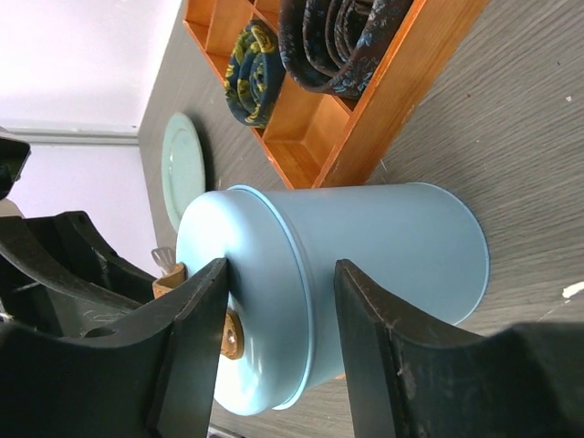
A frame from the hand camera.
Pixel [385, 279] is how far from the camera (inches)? I'd say 6.6 inches.
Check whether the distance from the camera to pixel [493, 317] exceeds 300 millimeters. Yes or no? No
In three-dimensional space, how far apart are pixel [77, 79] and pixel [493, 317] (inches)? Around 33.8 inches.
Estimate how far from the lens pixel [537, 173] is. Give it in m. Around 0.191 meters.
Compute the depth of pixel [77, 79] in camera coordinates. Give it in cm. The depth is 74.8 centimeters.
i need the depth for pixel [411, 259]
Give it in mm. It's 177 millimeters away.
